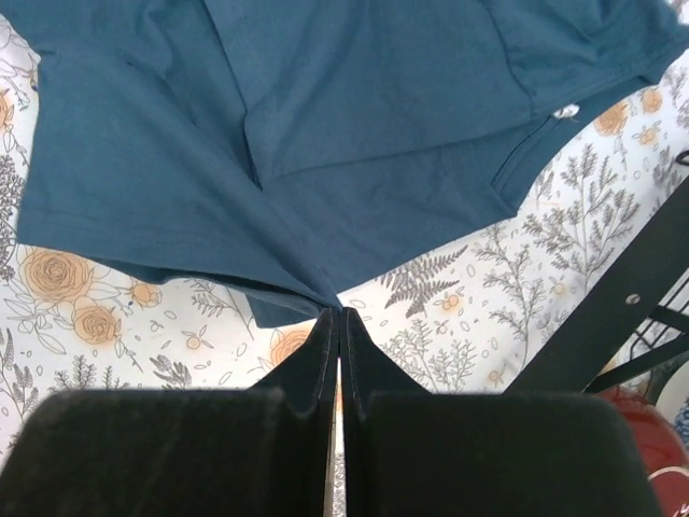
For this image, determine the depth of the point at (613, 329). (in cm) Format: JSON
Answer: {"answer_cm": 29.2}
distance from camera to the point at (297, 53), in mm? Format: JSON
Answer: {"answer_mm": 270}
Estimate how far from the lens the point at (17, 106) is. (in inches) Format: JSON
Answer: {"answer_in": 9.9}
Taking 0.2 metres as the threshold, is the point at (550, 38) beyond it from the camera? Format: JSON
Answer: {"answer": true}
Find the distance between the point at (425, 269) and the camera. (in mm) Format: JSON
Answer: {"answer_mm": 322}
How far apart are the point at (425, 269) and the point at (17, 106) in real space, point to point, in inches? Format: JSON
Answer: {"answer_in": 11.2}
